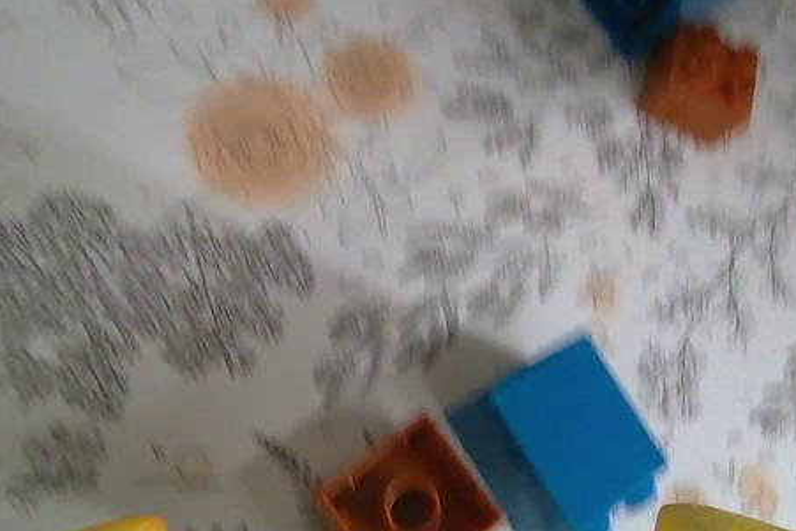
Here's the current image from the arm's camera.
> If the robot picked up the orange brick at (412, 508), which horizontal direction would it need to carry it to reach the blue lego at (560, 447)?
right
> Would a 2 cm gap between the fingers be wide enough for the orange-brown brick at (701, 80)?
no
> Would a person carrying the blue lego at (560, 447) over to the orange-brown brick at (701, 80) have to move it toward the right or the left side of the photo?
right
